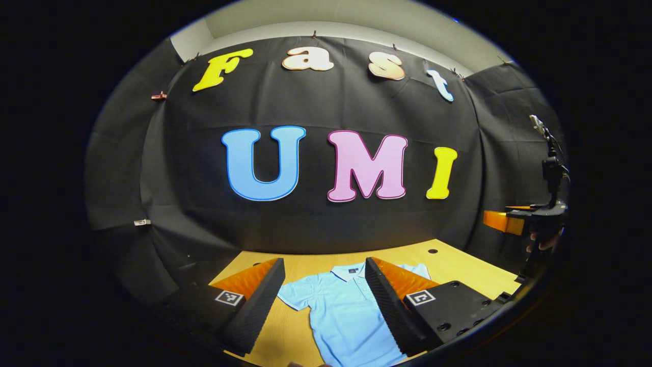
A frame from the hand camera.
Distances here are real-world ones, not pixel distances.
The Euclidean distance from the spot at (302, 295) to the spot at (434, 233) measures 0.77 m.
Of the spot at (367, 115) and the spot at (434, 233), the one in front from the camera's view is the spot at (367, 115).
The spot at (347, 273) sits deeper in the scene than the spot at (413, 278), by 0.47 m.
